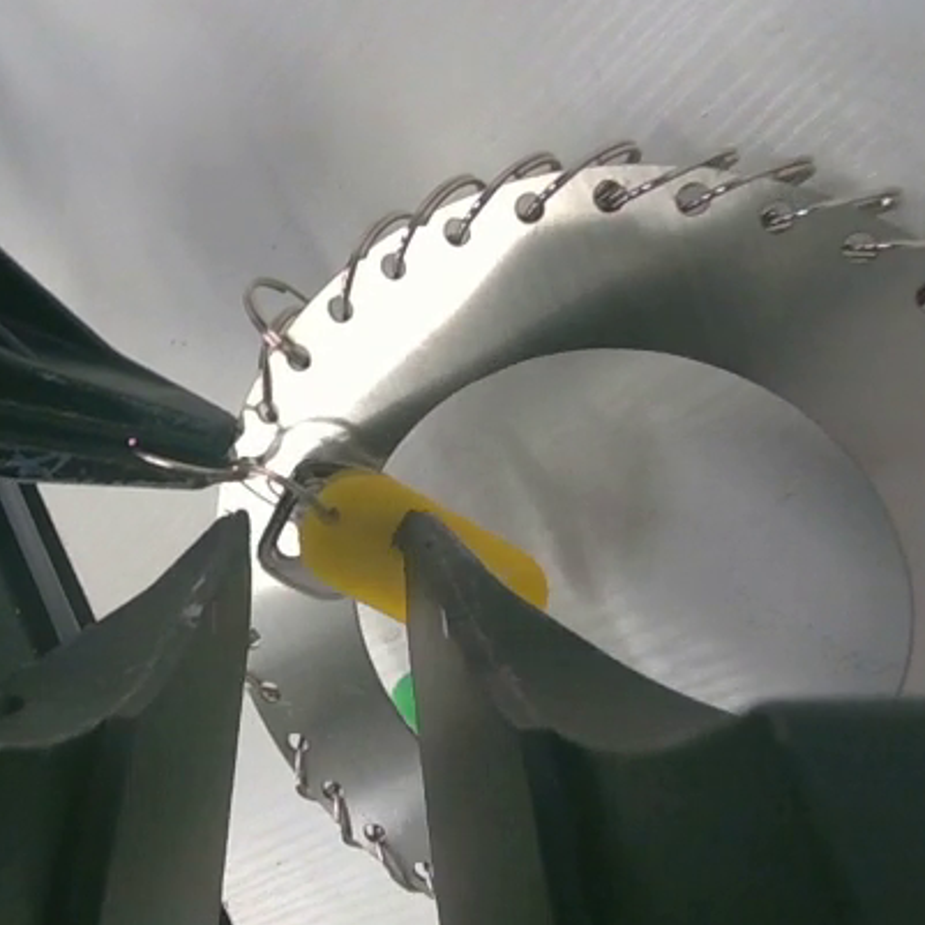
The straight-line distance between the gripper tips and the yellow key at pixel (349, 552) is 0.5 centimetres.
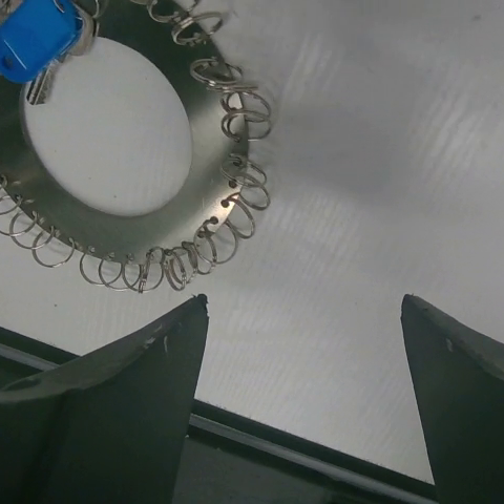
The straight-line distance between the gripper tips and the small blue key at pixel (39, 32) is 16.7 centimetres.
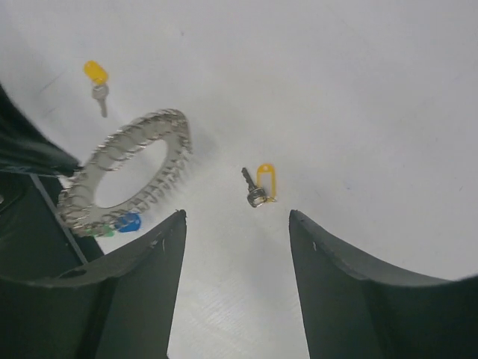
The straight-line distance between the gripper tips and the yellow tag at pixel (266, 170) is 22.7 centimetres.
